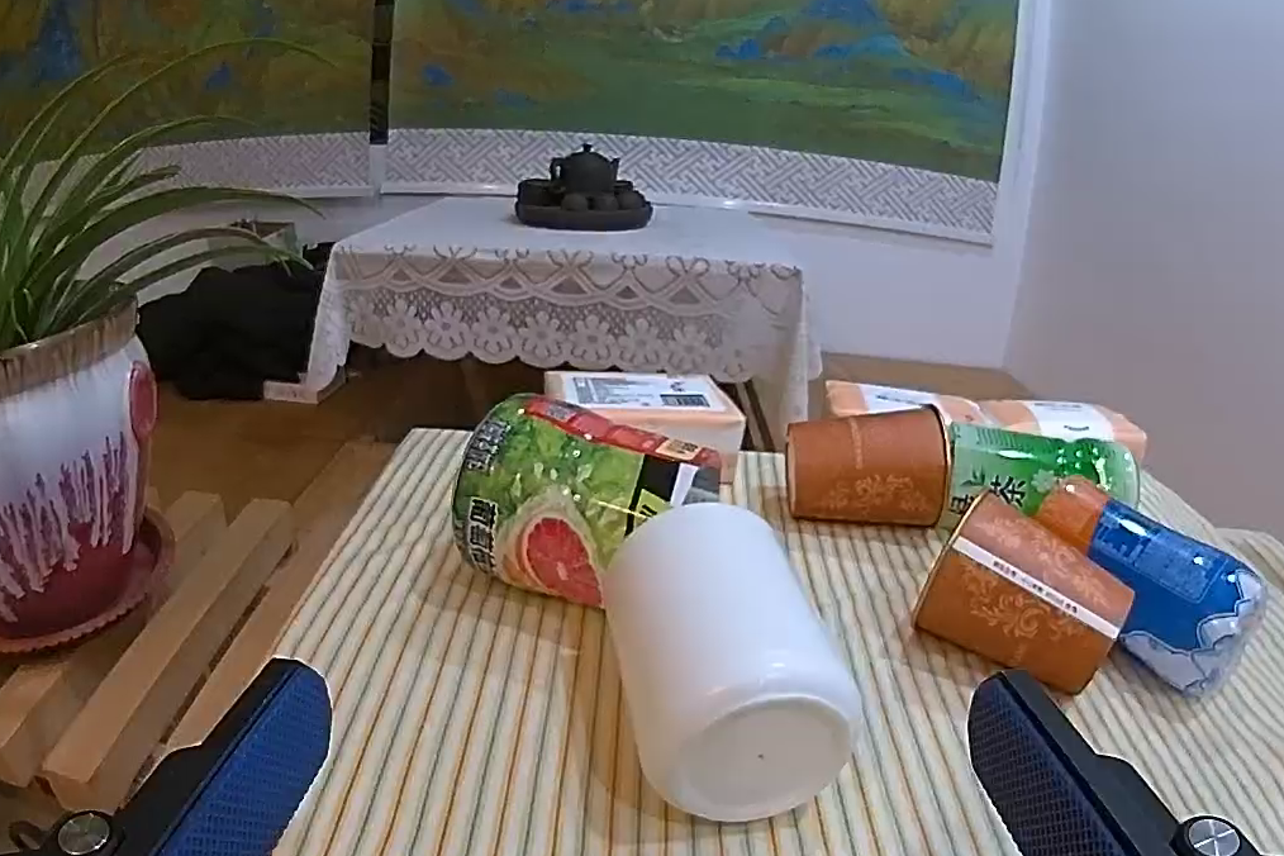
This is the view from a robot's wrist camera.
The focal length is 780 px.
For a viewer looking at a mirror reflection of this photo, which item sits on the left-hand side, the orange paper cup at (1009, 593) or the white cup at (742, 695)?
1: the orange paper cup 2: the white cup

1

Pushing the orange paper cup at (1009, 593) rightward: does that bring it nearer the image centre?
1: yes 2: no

2

